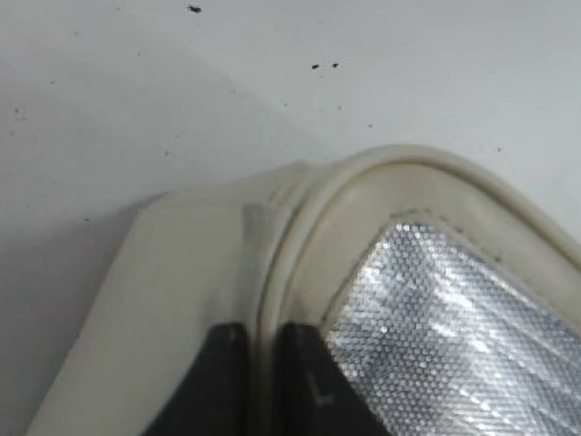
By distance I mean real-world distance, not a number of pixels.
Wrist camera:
The estimated distance from the spot at pixel (535, 194) to the spot at pixel (180, 98) is 6.3in.
Measured in 3D, the distance from the spot at pixel (210, 388) to the spot at pixel (508, 181) is 9.1in.
For the spot at pixel (85, 11) versus the spot at pixel (535, 194), the deeper object is the spot at pixel (535, 194).
The distance between the lens and the spot at pixel (180, 98) is 9.8in.
Measured in 3D, the distance from the spot at pixel (92, 329) to the spot at pixel (368, 132) is 5.2in.
Out of the spot at pixel (508, 181) and the spot at pixel (210, 388), closest to the camera is the spot at pixel (210, 388).
